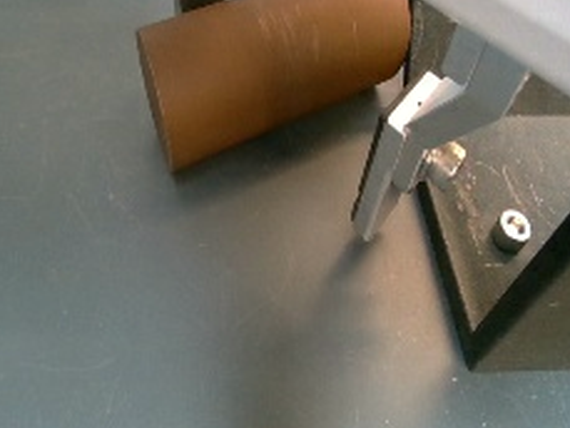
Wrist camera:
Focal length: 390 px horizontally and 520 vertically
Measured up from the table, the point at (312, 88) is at 0.021 metres.
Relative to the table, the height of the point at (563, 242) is 0.049 metres.
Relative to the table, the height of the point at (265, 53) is 0.033 metres.
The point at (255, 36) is 0.036 metres above the table.
